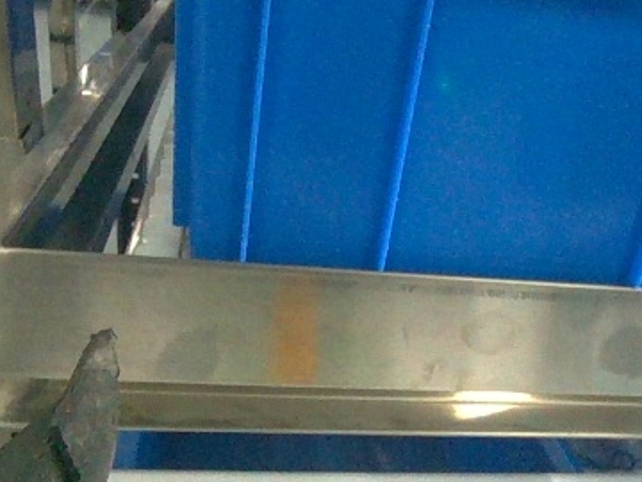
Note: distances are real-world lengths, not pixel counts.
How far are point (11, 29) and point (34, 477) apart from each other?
1.227 ft

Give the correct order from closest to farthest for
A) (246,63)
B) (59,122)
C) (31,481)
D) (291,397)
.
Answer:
(31,481) → (246,63) → (291,397) → (59,122)

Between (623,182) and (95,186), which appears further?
(95,186)

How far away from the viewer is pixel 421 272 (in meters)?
0.354

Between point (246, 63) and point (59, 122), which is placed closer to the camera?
point (246, 63)

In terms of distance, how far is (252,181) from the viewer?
323mm

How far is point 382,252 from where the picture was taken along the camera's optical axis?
340 millimetres

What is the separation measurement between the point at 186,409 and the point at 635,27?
28.0 centimetres

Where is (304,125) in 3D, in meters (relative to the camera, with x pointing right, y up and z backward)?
(-0.007, 0.051, -0.317)

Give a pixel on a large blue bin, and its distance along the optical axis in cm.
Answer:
(503, 131), 32.6 cm

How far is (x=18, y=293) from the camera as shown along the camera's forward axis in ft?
1.080

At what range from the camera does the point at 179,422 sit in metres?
0.370

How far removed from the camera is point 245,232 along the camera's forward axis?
0.332m

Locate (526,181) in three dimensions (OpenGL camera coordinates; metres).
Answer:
(0.097, 0.028, -0.338)

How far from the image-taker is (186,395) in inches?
14.64

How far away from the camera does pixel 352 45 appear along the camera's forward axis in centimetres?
30.4

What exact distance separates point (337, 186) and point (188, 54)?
0.284ft

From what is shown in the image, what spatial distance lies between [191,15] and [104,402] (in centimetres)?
23.0
